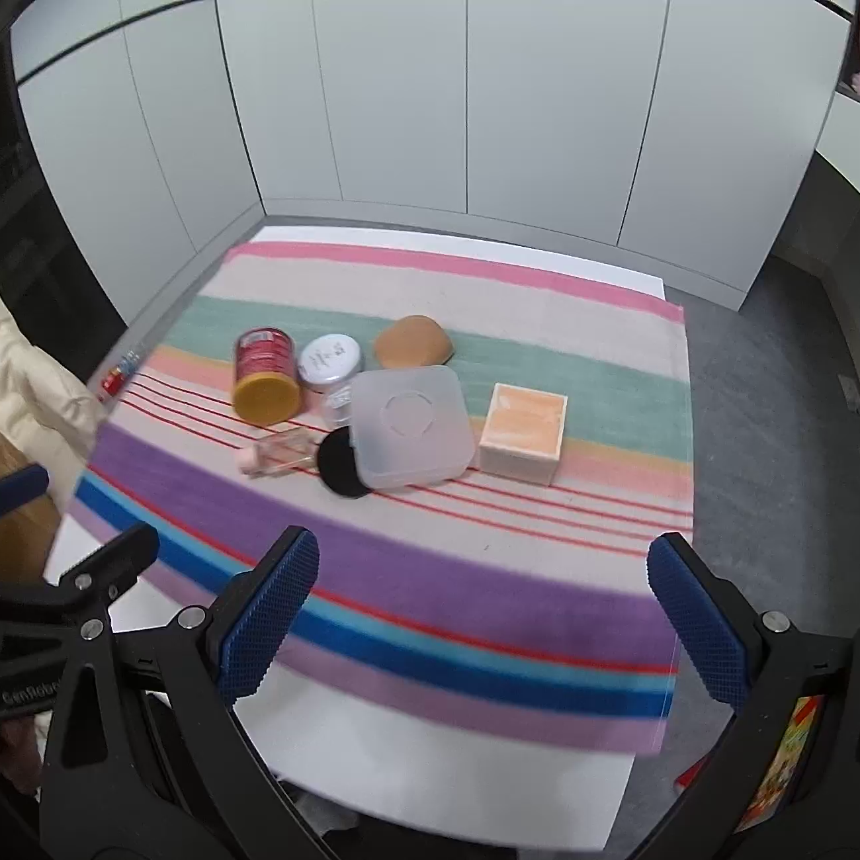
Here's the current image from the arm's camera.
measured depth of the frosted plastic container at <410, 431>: 11 inches
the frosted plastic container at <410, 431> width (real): 3 inches
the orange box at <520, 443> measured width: 2 inches
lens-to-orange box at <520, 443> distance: 10 inches
